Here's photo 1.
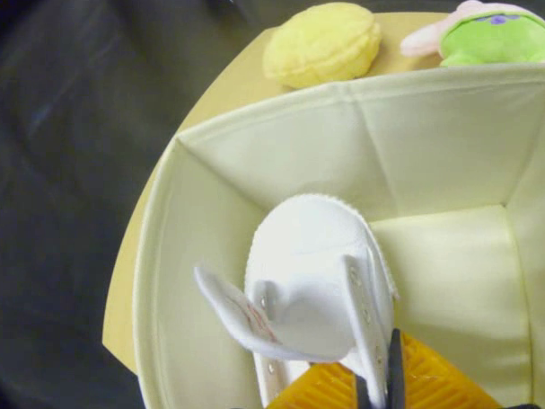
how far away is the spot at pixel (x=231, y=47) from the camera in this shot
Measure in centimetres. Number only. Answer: 72.0
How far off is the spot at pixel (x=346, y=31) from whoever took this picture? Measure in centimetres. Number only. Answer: 29.4
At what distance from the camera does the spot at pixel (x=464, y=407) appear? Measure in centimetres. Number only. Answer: 5.3
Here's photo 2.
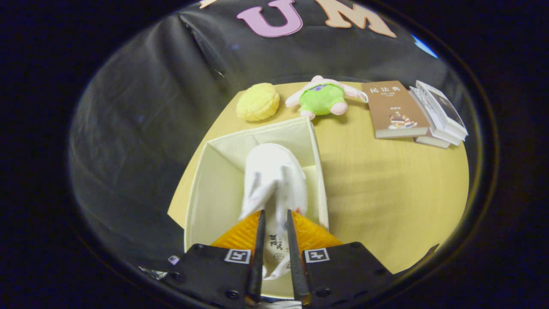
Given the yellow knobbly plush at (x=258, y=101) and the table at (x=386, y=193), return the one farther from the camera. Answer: yellow knobbly plush
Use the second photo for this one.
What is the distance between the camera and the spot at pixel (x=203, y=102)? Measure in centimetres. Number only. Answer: 68.4
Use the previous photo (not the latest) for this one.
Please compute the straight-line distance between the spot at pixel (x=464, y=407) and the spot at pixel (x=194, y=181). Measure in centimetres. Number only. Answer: 17.6
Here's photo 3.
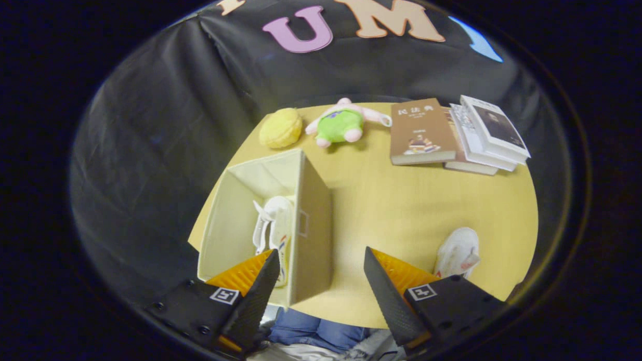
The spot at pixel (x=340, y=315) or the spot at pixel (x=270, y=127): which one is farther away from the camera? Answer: spot at pixel (x=270, y=127)
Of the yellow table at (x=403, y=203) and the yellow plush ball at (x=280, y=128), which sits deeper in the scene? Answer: yellow plush ball
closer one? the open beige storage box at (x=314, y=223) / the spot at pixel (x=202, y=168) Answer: open beige storage box at (x=314, y=223)
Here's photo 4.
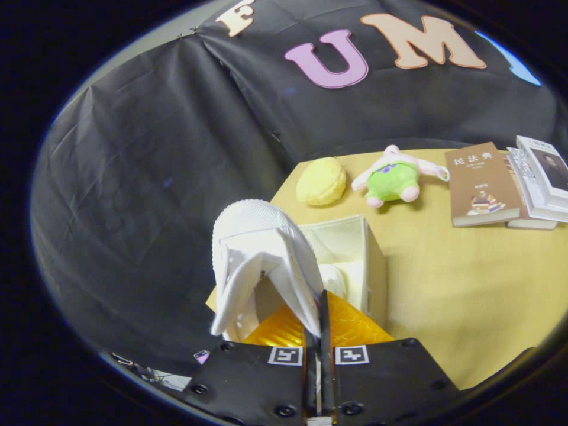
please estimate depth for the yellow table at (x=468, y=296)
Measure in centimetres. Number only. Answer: 19.0
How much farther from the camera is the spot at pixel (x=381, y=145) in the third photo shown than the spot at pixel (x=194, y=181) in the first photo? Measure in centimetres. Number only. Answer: 28.3
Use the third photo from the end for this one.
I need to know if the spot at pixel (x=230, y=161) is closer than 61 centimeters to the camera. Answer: yes
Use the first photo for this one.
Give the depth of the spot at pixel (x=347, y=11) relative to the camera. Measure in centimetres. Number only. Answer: 31.4
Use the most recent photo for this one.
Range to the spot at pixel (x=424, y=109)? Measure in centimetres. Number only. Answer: 48.7
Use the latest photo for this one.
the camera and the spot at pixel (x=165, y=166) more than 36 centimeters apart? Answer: yes
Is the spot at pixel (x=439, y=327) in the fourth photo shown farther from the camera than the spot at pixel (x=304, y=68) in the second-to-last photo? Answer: no
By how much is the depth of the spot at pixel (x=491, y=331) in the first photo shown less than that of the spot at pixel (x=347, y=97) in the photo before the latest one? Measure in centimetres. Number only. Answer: 61.7
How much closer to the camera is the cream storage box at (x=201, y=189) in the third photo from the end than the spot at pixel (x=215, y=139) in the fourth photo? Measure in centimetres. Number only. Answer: 59.8
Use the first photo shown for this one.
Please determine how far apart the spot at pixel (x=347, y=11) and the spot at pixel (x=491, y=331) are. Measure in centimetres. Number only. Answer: 45.4
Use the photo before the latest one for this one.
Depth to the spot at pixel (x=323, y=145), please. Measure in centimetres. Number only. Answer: 47.1
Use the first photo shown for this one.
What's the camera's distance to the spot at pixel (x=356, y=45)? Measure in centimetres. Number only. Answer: 29.6
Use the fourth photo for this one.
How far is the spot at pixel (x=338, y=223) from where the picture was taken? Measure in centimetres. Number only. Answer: 28.1
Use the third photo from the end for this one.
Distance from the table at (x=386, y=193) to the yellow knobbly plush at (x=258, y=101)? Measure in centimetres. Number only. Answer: 45.8
